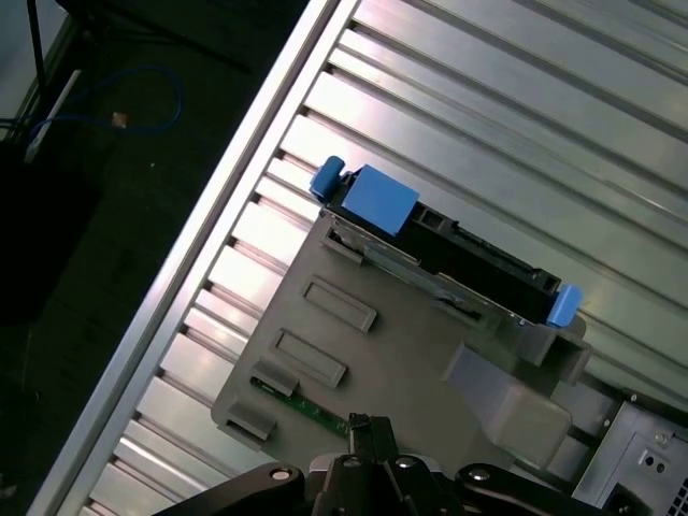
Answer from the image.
(1) how much farther is the point at (124, 188) compared to the point at (211, 296)
[cm]
Solution: Roughly 84.6 cm.
(2) Where along the depth axis is the disk @ (462, 263), counting from the camera, in cm?
Solution: Roughly 17.3 cm.
(3) i need the depth for the point at (142, 152)
[cm]
Solution: Roughly 118.3 cm.
